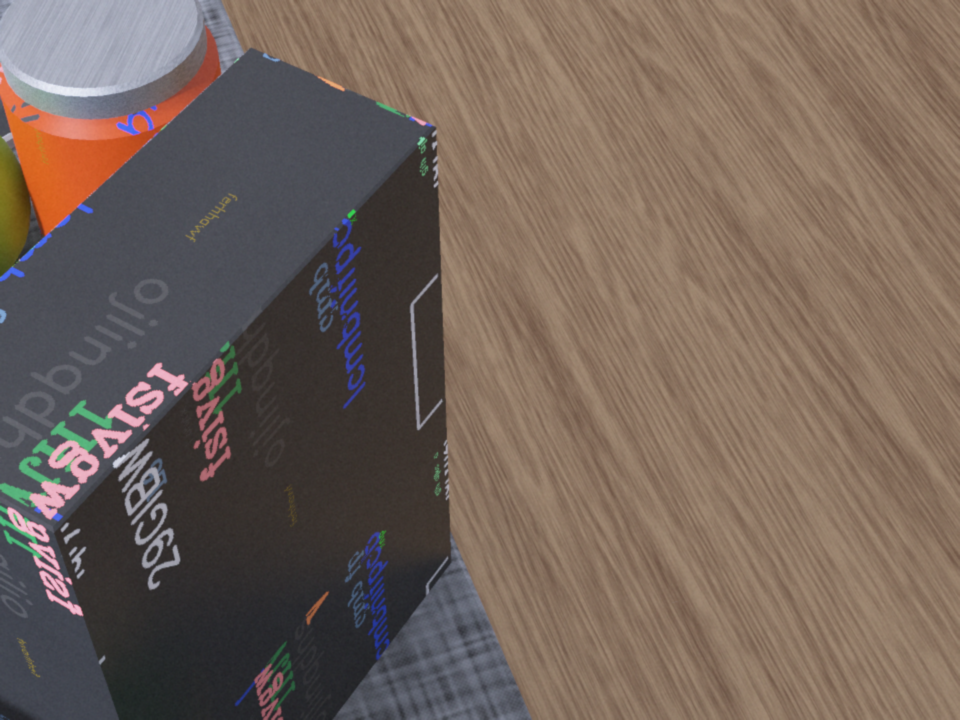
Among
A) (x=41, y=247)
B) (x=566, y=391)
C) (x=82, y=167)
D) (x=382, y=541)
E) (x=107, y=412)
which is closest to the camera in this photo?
(x=107, y=412)

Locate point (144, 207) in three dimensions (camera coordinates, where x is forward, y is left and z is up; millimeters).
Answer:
(439, 85, 39)

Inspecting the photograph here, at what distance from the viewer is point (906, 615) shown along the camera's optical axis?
1.465 meters

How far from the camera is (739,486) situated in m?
1.551

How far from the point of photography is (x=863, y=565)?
58.94 inches

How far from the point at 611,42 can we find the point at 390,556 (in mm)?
1454

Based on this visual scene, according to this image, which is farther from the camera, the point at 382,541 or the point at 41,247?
the point at 382,541

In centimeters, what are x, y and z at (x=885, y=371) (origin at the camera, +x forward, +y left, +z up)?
(163.5, -38.4, -1.1)

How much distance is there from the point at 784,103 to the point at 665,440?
19.10 inches

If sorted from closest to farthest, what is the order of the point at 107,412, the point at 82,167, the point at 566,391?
the point at 107,412
the point at 82,167
the point at 566,391

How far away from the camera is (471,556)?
1.505 m

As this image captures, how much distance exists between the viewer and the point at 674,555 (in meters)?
1.505

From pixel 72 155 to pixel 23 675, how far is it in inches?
9.31

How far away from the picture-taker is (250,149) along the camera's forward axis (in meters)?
0.452

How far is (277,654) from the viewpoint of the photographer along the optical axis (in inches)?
20.27

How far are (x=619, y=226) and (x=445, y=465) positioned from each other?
47.59 inches

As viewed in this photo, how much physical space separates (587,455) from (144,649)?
1152 millimetres

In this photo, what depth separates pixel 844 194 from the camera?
1.787m

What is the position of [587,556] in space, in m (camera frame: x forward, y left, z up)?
(1.505, -0.094, -0.171)

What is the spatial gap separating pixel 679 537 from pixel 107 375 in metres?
1.154

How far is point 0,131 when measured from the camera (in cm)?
75.6

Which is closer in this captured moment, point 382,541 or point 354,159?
point 354,159
